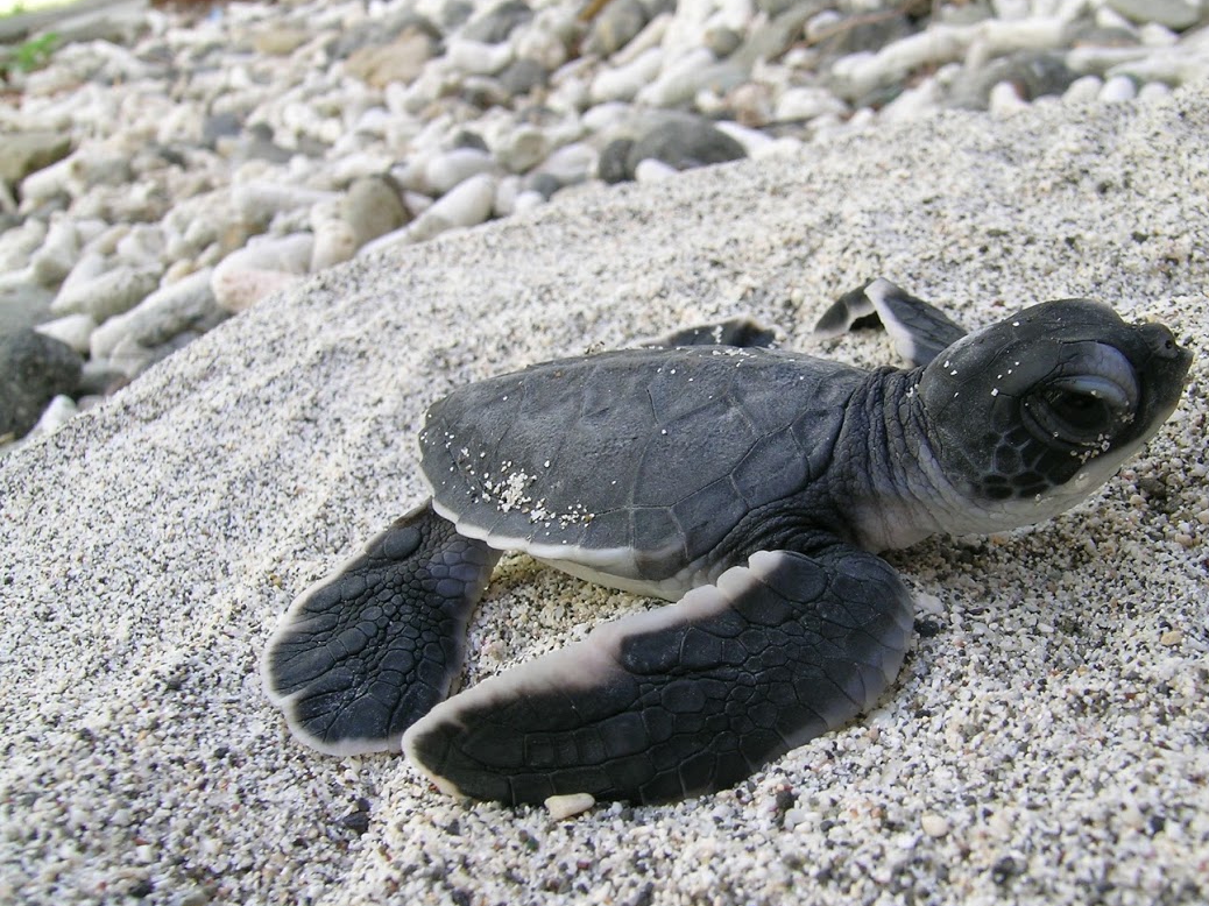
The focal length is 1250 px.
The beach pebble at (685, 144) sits 28.7cm from the camera.
